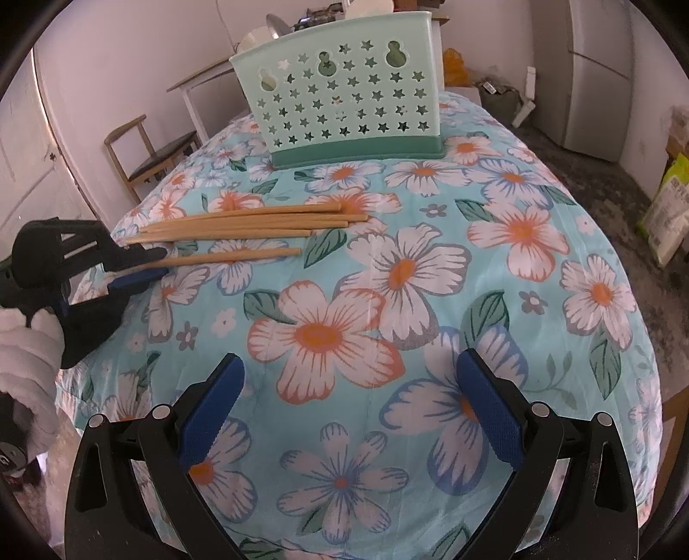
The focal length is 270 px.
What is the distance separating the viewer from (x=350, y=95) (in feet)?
0.612

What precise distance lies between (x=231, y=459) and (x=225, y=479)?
1.0 cm

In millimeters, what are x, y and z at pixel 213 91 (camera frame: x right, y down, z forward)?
(-1106, -1539, 1486)

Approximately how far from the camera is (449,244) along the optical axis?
0.141 m

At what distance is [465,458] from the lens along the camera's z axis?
0.242 feet

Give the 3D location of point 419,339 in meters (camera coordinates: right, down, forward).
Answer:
(0.029, 0.024, 0.110)

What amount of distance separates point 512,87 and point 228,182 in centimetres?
209.4

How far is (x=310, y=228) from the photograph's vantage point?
6.70 inches

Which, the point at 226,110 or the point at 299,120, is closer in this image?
the point at 299,120

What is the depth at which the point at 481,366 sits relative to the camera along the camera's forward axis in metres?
0.085

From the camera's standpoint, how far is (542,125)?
129.8cm

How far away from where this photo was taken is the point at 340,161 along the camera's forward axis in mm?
230

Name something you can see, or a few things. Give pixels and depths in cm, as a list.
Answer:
- mint-green star-punched plastic utensil holder (344, 99): 19.0 cm

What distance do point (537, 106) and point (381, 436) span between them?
227.3cm

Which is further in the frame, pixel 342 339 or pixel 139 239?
pixel 139 239

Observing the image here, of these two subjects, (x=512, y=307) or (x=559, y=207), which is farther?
(x=559, y=207)

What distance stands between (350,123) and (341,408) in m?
0.224

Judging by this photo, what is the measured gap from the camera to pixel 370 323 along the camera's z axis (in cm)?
11.9
